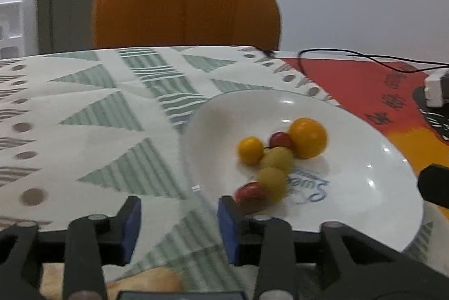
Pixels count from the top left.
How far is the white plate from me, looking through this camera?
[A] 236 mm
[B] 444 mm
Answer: A
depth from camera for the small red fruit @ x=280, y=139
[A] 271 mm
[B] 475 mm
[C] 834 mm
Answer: A
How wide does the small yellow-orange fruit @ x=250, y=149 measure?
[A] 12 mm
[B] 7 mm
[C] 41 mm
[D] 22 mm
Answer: D
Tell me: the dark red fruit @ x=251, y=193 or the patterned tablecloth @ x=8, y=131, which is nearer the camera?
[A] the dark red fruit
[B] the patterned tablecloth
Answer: A
